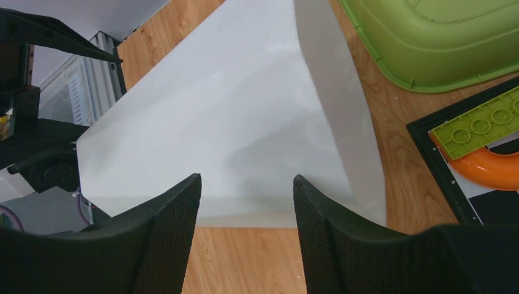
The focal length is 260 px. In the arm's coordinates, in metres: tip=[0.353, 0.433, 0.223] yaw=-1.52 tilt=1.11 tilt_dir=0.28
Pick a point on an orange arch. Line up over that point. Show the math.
Orange arch: at (491, 168)
Spot straight below the gripper: (262, 181)
Error right in the image: about 0.160 m
Error up in the image: about 0.015 m
Image right, in the arm's axes = (cos(yaw), sin(yaw)) = (cos(-1.52), sin(-1.52)) = (0.051, -0.999)
Image up, in the arm's axes = (-sin(yaw), cos(yaw)) = (0.999, 0.051)
Move = error right * image right + error up * image up = 0.160 * (0.051, -0.999) + 0.015 * (0.999, 0.051) = (0.023, -0.159) m
Goal = tip + move = (0.353, 0.433) + (0.023, -0.159) = (0.376, 0.274) m
Length of the move = sqrt(0.023^2 + (-0.159)^2) = 0.161 m
Already lined up (within 0.02 m)? 0.161 >= 0.02, so no
